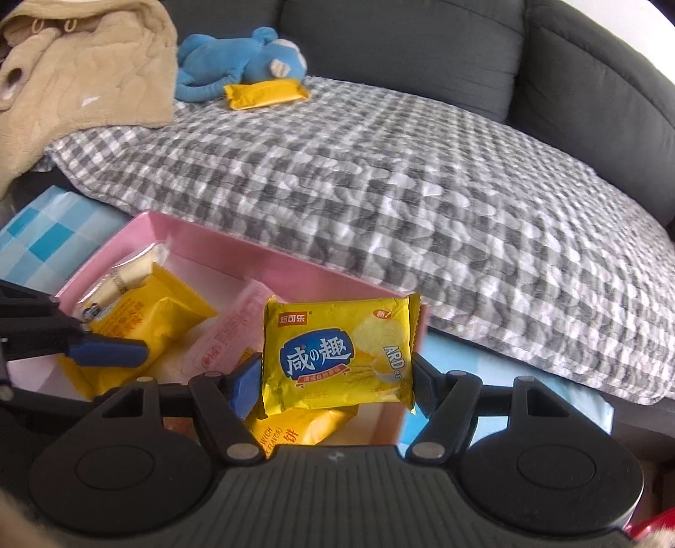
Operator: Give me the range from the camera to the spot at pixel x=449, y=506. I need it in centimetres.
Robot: 4.0 centimetres
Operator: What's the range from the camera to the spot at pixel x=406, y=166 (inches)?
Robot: 10.9 inches
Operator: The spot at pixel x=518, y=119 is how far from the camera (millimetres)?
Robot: 542 millimetres
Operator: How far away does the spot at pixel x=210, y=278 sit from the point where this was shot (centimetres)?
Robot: 24.9 centimetres
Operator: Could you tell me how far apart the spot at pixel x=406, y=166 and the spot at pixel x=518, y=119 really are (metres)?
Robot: 0.507 metres
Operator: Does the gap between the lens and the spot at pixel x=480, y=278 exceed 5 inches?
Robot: yes
